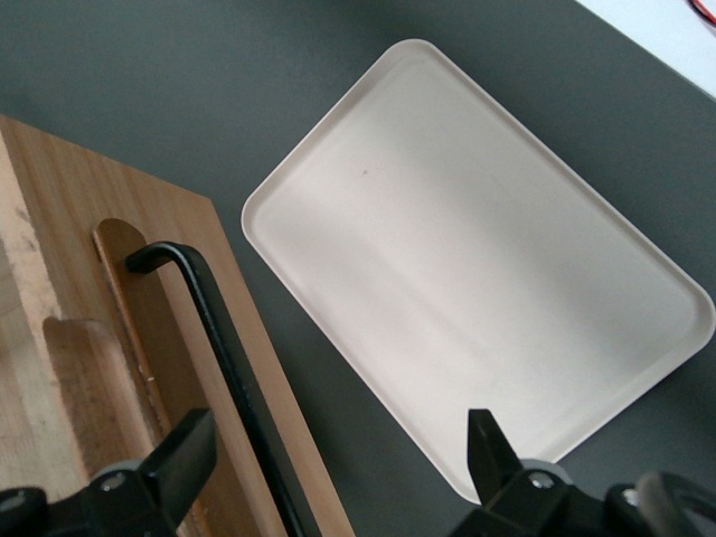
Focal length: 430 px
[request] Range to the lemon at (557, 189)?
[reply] lemon not found
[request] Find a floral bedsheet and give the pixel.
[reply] no floral bedsheet visible
[request] Find the distance between the point at (582, 510) and the camera.
[reply] approximately 9.2 centimetres
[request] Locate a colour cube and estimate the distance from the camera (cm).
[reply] colour cube not visible
